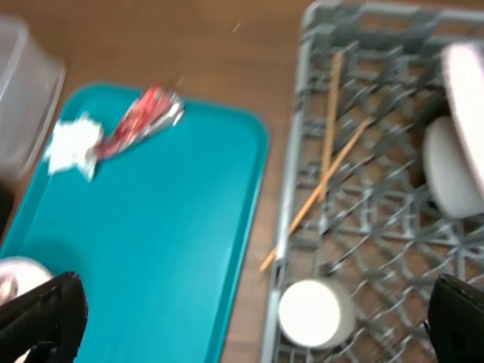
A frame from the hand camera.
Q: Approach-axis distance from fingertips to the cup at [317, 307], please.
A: ~6.8in
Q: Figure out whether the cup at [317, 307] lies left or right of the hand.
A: Right
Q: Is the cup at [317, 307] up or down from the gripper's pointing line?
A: Down
